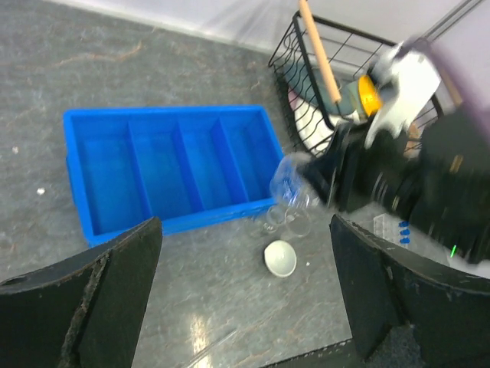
### If this photo were mirrored side-to-side, on which side of centre would the blue tray at pixel (x=133, y=157) be: right or left?
right

### To keep a napkin apart from the blue tray at pixel (x=133, y=157), which side of the photo, right or left, should it be placed on?
right

